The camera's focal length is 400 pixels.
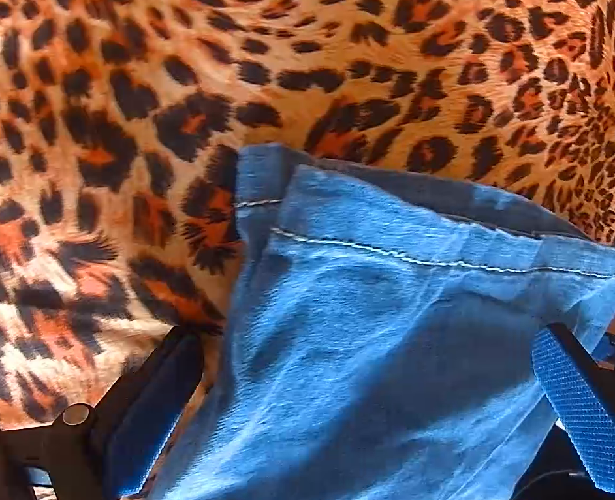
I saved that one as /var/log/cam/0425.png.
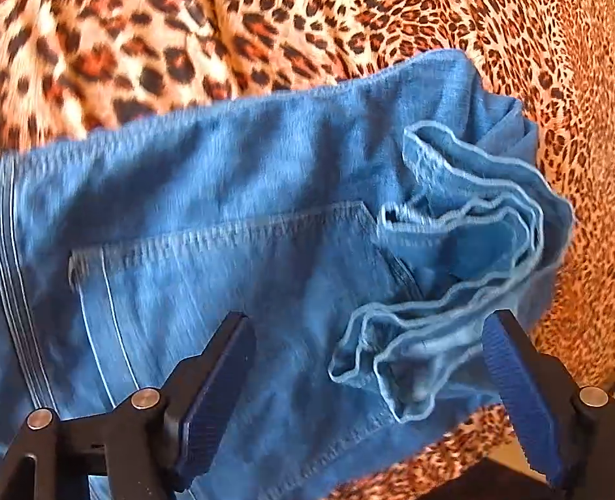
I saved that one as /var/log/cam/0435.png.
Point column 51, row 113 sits 179 mm from the camera.
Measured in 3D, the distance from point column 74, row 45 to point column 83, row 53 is 8 mm.
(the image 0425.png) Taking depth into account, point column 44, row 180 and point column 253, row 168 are 78 mm apart.
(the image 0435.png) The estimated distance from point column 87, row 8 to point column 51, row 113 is 65 mm.
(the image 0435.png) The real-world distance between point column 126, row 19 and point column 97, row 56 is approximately 29 mm.
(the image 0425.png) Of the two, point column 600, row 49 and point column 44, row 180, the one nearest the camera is point column 44, row 180.
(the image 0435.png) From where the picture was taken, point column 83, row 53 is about 183 mm away.
